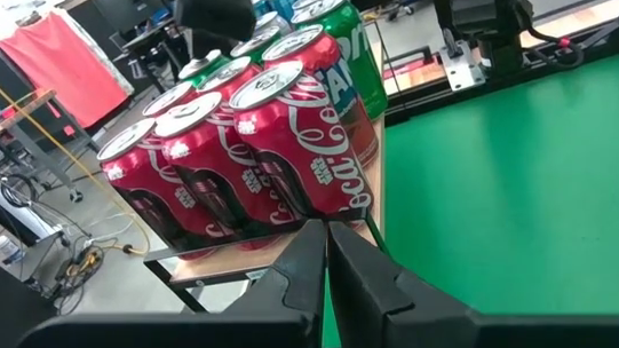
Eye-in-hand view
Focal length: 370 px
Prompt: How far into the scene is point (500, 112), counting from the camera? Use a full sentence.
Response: From the lens, point (500, 112) is about 54.8 centimeters away.

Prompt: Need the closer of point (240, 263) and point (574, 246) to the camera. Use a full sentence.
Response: For point (240, 263) versus point (574, 246), closer to the camera is point (240, 263).

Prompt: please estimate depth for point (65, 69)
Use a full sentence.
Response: The range from the camera to point (65, 69) is 443.0 centimeters.

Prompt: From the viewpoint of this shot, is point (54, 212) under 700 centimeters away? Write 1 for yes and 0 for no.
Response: 1

